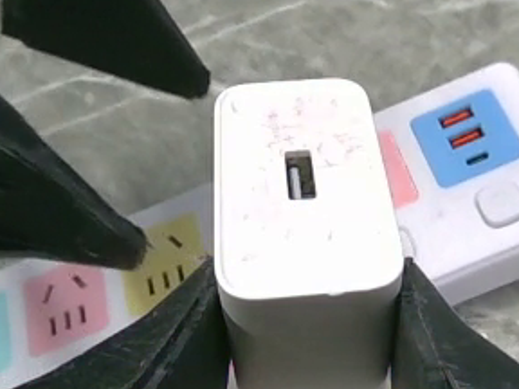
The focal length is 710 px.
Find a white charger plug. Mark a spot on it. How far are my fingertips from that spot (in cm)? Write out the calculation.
Where the fingertips would meet: pixel (310, 276), depth ≈ 14.9 cm
White charger plug: pixel (309, 247), depth ≈ 11.9 cm
Forward = object depth − fingertip depth = 11.9 − 14.9 = -3.0 cm
Right of the fingertips ≈ 0.1 cm
Down from the fingertips ≈ -0.9 cm
Total distance = √(forward² + right² + down²) = √((-3.0)² + 0.1² + (-0.9)²) = 3.1 cm
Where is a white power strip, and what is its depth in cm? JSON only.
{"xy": [496, 202], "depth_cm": 25.0}
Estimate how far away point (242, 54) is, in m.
0.36
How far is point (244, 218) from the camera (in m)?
0.12
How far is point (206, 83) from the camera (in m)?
0.27
